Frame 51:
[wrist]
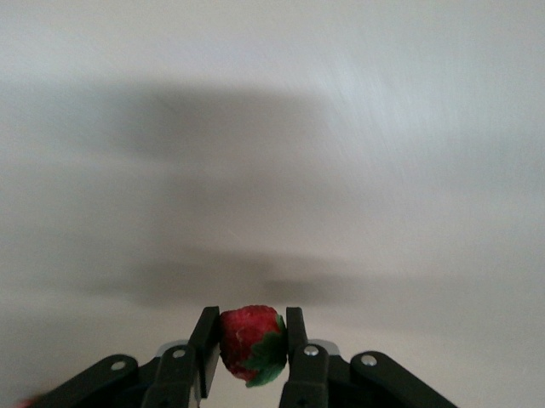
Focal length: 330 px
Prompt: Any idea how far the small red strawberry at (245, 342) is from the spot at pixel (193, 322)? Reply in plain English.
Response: Close to 7.3 centimetres.

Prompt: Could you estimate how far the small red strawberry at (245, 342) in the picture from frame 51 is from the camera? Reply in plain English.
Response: Estimated at 13.6 centimetres.

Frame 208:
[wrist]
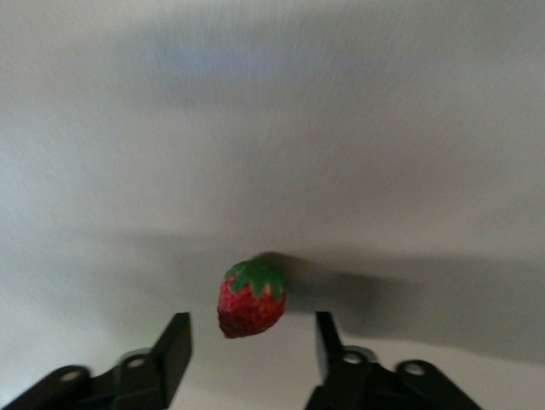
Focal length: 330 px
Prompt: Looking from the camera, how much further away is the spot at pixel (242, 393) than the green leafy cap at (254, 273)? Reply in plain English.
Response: Around 8.9 centimetres, I think.

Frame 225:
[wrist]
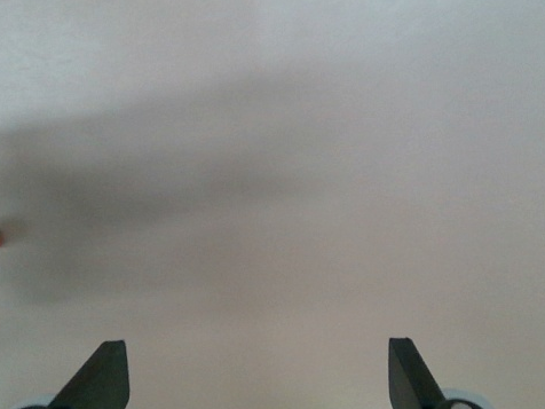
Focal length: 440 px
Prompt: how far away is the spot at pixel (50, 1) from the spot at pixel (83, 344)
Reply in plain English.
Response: About 48.1 centimetres, straight-line.

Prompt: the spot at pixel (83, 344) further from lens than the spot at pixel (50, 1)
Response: Yep.

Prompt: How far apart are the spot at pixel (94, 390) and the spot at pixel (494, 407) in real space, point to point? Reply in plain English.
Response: Around 68.1 centimetres, point to point.

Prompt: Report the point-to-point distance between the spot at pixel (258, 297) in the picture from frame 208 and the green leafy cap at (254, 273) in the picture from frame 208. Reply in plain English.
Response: ~1.0 centimetres

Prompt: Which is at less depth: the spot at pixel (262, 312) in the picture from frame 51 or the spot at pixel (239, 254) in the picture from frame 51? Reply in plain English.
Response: I'd say the spot at pixel (262, 312) in the picture from frame 51.

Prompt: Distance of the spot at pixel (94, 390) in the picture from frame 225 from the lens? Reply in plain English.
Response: It's 12.6 centimetres away.

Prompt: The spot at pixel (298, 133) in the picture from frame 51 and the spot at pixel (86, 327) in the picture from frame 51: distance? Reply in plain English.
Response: Roughly 17.3 centimetres in a straight line.

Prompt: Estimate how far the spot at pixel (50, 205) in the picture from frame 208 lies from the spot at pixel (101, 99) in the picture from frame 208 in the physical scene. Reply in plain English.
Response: Somewhere around 9.8 centimetres.

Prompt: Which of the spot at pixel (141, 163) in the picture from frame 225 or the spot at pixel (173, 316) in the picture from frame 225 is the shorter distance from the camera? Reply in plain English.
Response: The spot at pixel (141, 163) in the picture from frame 225 is nearer.

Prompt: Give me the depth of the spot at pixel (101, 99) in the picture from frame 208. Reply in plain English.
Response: 14.5 centimetres or so.

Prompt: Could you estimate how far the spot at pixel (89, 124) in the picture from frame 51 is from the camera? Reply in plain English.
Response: Maybe 16.7 centimetres.

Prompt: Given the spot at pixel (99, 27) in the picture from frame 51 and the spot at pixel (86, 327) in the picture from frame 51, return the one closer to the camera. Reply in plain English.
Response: The spot at pixel (99, 27) in the picture from frame 51 is in front.

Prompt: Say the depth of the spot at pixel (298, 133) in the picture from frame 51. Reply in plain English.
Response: 16.5 centimetres or so.

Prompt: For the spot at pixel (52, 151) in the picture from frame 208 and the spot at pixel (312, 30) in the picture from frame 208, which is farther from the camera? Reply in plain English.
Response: I'd go with the spot at pixel (52, 151) in the picture from frame 208.

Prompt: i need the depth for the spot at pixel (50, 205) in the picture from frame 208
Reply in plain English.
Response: Its depth is about 20.4 centimetres.

